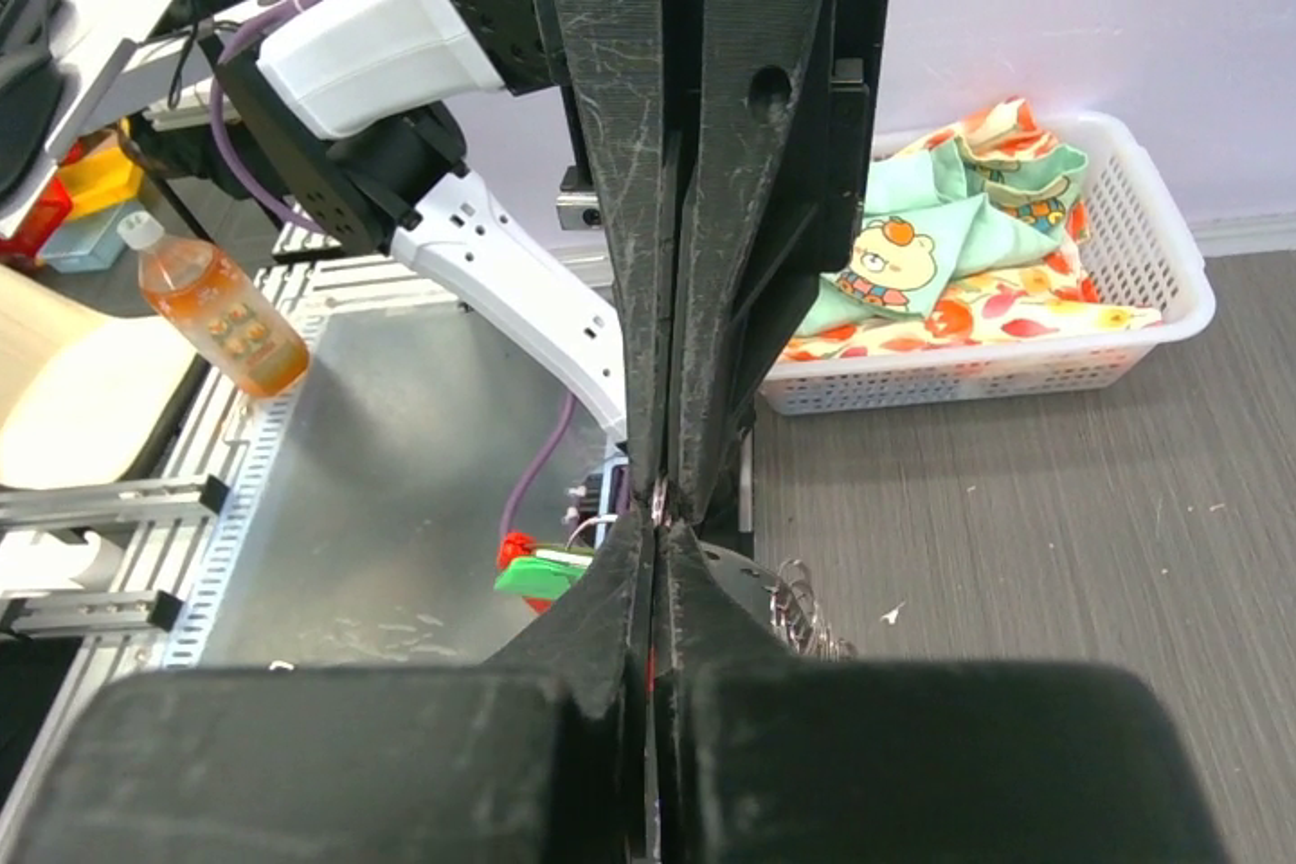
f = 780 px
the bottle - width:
3.0 inches
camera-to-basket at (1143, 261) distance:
23.3 inches
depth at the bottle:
26.9 inches
